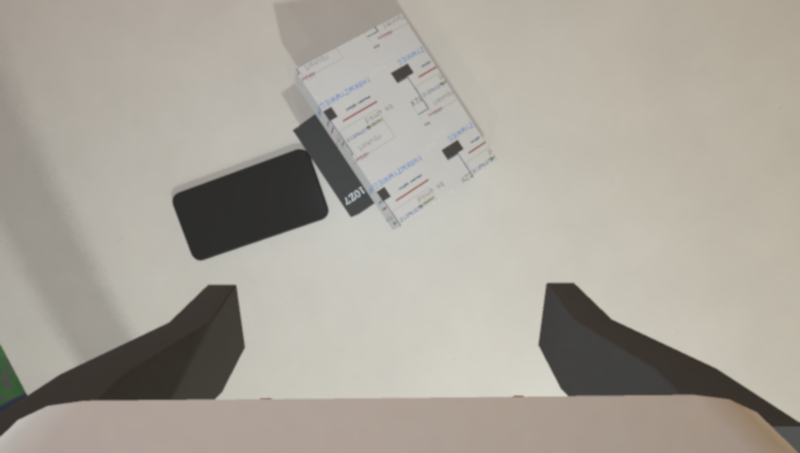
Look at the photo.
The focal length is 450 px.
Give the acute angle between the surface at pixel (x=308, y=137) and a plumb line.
90°
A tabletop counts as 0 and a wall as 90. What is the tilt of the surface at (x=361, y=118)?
23°
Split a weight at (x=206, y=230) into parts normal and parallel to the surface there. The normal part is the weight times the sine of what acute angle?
90°
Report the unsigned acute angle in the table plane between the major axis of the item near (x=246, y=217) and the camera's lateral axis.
19°
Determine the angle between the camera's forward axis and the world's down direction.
8°
